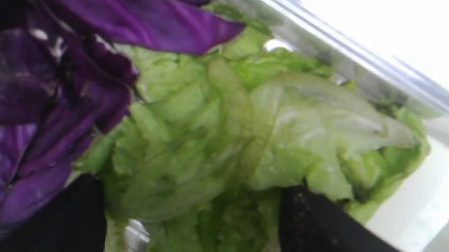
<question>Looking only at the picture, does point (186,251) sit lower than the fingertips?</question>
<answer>Yes.</answer>
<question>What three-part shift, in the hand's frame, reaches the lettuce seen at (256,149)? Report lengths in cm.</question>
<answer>Right by 1.8 centimeters; up by 1.9 centimeters; forward by 0.0 centimeters.</answer>
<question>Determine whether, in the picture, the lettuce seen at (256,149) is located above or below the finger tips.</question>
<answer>Above.</answer>
